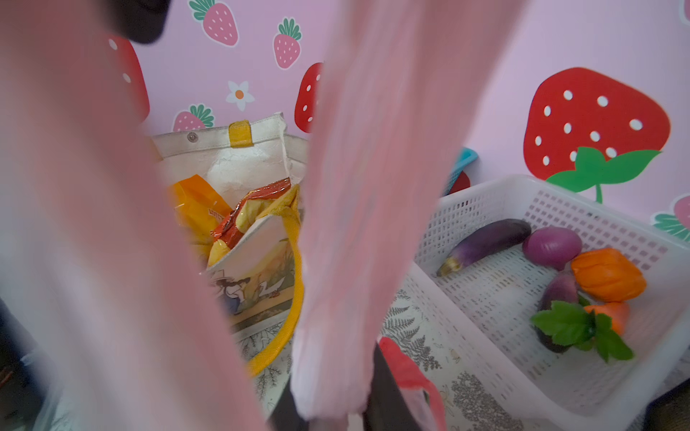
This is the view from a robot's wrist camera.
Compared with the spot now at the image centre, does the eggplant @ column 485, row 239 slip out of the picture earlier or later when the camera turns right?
later
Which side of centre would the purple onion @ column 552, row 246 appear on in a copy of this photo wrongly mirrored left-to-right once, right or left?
left
